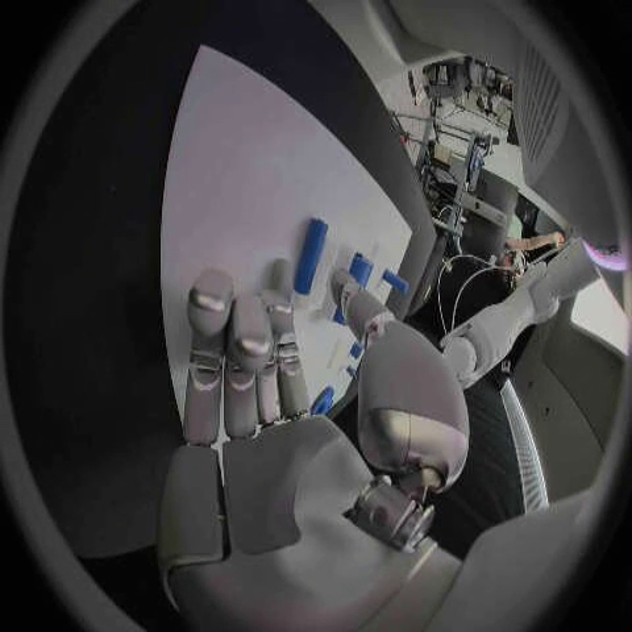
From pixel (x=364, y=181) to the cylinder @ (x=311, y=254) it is 9.0cm.
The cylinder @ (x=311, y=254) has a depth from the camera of 13.5cm.
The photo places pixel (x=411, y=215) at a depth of 27.9cm.
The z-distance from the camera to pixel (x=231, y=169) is 7.7cm.
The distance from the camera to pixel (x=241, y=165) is 8.0cm.
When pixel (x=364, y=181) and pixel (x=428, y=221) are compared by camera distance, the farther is pixel (x=428, y=221).
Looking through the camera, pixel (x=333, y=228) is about 15.3cm away.
